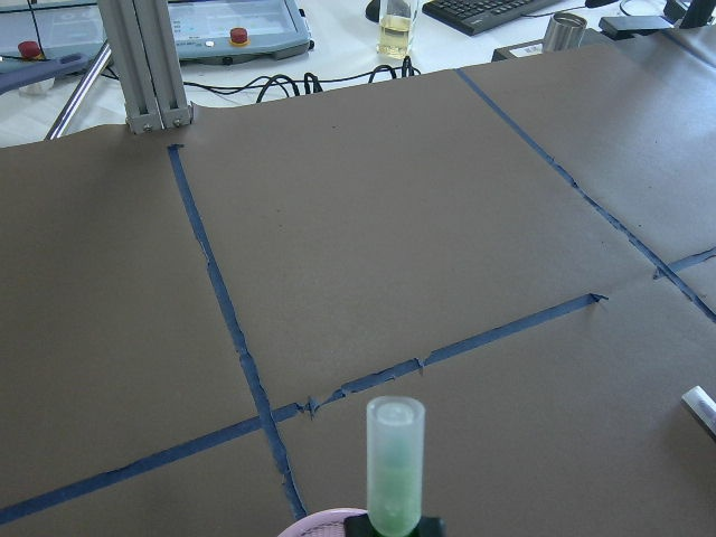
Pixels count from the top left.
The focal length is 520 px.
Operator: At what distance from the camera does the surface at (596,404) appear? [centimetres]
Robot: 39.8cm
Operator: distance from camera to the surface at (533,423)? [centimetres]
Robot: 38.4cm
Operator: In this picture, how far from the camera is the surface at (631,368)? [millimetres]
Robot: 422mm
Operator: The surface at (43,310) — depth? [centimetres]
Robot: 42.2cm
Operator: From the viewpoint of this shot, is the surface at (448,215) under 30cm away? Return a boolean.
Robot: false
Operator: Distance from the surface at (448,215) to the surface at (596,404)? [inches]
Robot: 8.8in
